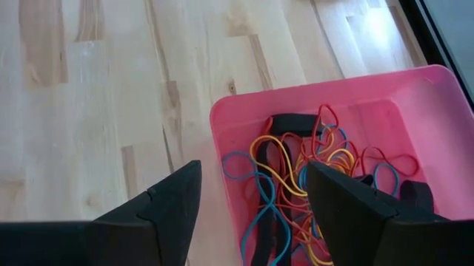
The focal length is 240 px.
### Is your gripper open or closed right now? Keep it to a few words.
It's open.

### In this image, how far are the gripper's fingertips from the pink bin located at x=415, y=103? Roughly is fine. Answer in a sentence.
That's about 28 cm.

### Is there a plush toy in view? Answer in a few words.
No, there isn't.

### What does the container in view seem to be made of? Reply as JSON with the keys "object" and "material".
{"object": "container", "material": "plastic"}

